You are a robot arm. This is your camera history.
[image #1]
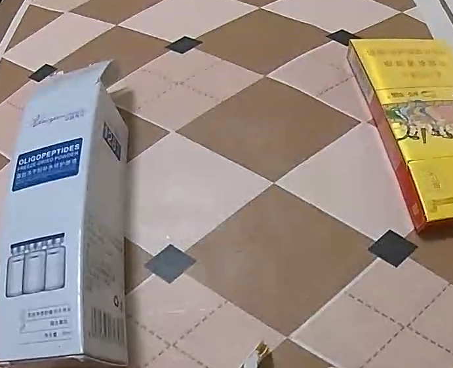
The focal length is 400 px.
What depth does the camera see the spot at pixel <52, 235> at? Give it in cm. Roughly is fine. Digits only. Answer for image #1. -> 12
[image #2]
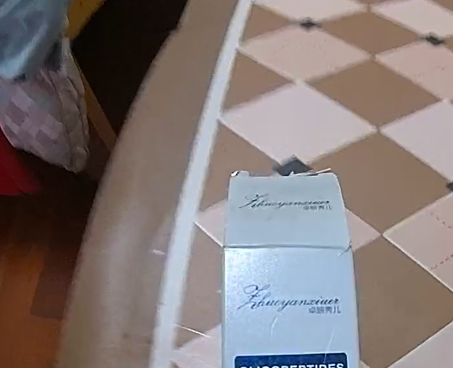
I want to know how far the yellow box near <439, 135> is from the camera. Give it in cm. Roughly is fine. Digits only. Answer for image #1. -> 15
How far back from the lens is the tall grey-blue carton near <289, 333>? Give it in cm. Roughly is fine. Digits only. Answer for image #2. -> 9
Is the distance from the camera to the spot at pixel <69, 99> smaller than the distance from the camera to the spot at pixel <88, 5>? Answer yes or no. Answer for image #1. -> Yes.
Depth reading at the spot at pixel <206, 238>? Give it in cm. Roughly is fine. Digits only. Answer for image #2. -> 17
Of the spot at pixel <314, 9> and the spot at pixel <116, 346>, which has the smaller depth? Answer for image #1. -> spot at pixel <116, 346>
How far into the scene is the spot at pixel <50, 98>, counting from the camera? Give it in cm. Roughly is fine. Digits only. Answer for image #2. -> 46
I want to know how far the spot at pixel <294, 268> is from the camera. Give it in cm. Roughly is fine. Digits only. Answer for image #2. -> 9
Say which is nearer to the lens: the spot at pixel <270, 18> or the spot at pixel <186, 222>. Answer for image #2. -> spot at pixel <186, 222>
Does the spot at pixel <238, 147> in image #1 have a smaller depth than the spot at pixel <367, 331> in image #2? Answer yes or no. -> No.
